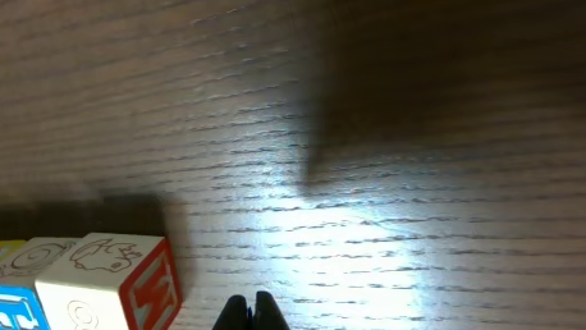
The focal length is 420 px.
Input: Find the distance between point (x=193, y=17) and the camera.
Output: Roughly 108 millimetres
Input: Find the distance between point (x=378, y=324) and the camera.
Output: Roughly 129 millimetres
Input: Find the distance between point (x=164, y=264) and the camera.
Output: Roughly 132 millimetres
Input: Find the distance between point (x=485, y=105) and the camera.
Output: Roughly 102 millimetres
Input: Find the distance between point (x=261, y=159) and the camera.
Output: Roughly 118 millimetres
Input: Find the distance between point (x=466, y=314) and the camera.
Output: Roughly 122 millimetres
Input: How distant is point (x=485, y=105) from point (x=164, y=264)?
Output: Roughly 103 millimetres
